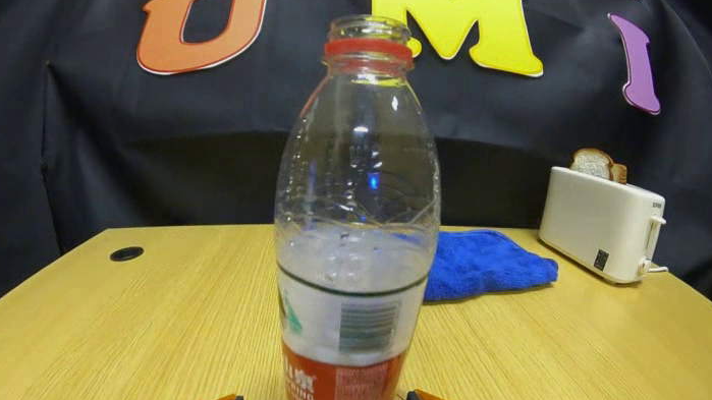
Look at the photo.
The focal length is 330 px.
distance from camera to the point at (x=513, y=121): 54.5cm.
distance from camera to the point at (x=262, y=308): 28.2cm.
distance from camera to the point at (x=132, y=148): 50.5cm.
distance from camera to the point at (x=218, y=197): 55.9cm.
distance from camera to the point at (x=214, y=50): 48.0cm.
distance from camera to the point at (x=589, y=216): 39.0cm.
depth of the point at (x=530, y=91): 53.4cm.
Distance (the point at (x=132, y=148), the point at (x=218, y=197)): 20.9cm.
